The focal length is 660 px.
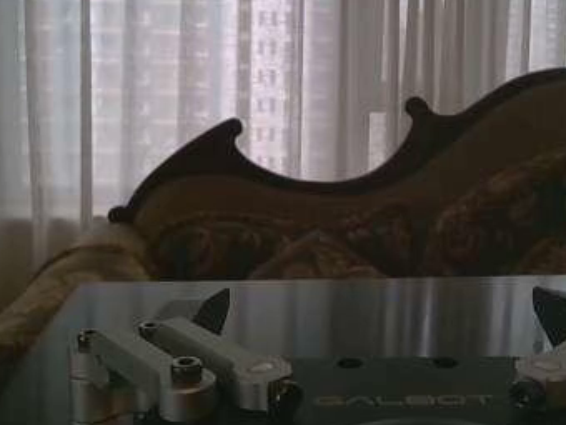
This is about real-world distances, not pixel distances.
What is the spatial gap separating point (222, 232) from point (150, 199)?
29.6 cm

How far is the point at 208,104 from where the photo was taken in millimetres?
2461

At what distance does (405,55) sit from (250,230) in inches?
45.32

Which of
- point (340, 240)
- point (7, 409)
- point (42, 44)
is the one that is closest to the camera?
point (7, 409)

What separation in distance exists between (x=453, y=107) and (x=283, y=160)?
2.321 ft

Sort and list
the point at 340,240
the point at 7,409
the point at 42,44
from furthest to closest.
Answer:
the point at 42,44 → the point at 340,240 → the point at 7,409

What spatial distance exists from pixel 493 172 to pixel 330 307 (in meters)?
1.384

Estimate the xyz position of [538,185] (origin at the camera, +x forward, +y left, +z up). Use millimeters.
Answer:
(1740, -698, 71)

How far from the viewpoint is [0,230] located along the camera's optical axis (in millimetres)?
2512

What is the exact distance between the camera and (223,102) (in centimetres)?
246.5

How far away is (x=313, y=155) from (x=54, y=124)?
0.953 meters

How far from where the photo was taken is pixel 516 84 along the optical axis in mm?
1937

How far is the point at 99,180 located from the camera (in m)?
2.484

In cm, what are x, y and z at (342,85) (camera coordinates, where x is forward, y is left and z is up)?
(248.7, -22.6, 48.7)

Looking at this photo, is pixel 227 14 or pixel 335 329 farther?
pixel 227 14

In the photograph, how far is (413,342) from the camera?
55.2 centimetres

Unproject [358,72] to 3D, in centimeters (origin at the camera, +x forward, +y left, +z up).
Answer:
(248.3, -29.1, 54.0)

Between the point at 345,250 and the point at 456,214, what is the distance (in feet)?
1.085

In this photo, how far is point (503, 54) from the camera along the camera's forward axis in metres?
2.531

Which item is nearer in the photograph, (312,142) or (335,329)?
(335,329)

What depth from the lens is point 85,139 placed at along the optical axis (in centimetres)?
243.8

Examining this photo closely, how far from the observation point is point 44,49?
2.386 meters

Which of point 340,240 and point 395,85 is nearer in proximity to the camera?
point 340,240
